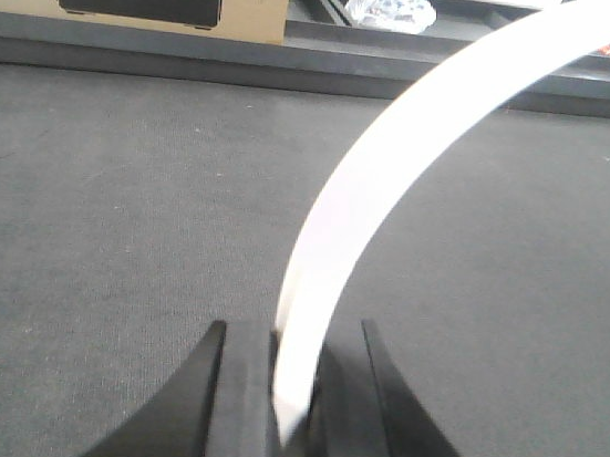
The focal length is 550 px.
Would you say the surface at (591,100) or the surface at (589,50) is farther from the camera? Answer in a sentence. It would be the surface at (591,100).
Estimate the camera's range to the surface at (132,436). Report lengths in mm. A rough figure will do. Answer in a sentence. I'd estimate 74 mm.
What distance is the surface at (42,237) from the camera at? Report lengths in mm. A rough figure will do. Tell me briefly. 521 mm from the camera.
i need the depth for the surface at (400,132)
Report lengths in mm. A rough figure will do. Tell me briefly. Looks like 90 mm.
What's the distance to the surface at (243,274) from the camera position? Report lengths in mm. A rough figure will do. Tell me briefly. 538 mm from the camera.
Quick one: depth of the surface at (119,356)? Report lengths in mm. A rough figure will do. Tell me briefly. Looks like 434 mm.
